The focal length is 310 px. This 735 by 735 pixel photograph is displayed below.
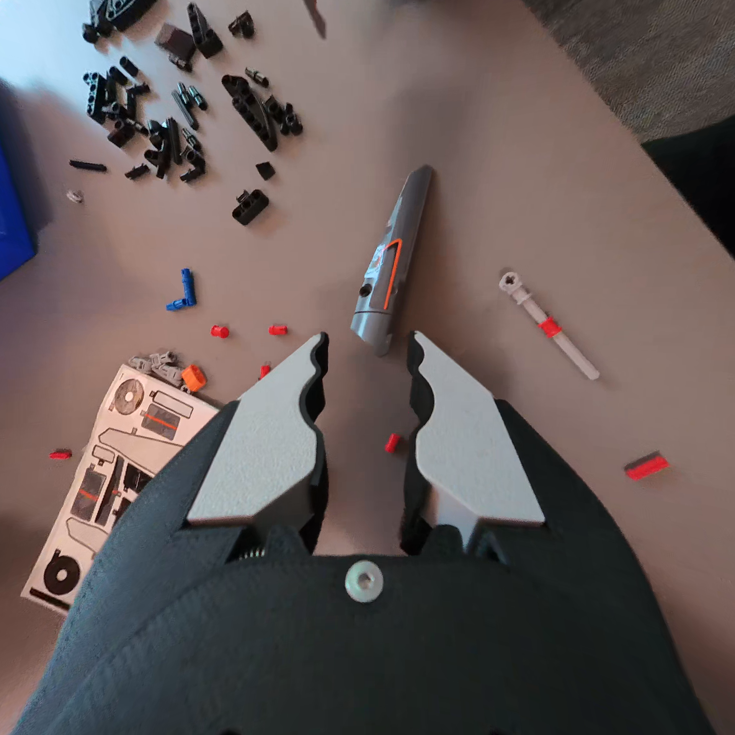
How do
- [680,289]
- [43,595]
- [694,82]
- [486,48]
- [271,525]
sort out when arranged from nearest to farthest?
[271,525] → [680,289] → [486,48] → [43,595] → [694,82]

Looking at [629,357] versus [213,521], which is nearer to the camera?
[213,521]

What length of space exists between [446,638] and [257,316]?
7.14 inches

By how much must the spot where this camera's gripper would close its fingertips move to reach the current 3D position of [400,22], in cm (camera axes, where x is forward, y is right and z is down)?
(2.1, 1.8, -17.8)

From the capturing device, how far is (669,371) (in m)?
0.139

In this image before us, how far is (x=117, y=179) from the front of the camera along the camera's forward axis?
0.720 ft

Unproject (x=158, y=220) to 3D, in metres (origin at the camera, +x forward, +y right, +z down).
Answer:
(0.210, -0.142, -0.100)

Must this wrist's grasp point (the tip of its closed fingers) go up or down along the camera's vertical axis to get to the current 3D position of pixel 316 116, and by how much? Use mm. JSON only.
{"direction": "up", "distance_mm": 134}

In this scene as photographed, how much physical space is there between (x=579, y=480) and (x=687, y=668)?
0.507ft

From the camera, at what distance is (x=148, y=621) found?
0.045 m

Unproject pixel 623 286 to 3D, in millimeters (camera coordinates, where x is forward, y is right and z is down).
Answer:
(145, 120, -38)

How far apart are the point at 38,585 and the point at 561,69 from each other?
1.405 feet

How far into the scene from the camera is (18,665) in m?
0.230

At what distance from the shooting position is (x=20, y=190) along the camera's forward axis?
0.243 metres

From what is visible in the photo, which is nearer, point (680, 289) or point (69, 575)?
point (680, 289)

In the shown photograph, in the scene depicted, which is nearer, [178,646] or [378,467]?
[178,646]

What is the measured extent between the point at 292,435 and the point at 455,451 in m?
0.042

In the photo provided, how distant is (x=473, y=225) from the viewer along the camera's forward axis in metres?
0.162

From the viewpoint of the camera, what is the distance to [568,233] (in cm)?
15.1

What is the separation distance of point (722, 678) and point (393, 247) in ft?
0.789

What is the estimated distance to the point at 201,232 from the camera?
0.202 meters

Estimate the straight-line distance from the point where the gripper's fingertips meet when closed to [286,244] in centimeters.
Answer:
8.5

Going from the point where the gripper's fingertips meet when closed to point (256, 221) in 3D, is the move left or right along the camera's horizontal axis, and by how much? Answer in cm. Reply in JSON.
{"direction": "left", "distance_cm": 6.9}

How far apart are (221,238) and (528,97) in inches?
7.42

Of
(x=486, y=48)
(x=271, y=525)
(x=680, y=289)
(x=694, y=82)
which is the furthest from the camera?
(x=694, y=82)

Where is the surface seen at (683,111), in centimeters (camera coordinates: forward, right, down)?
(76.3, 78.3, -63.4)

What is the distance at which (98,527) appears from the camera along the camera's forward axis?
203mm
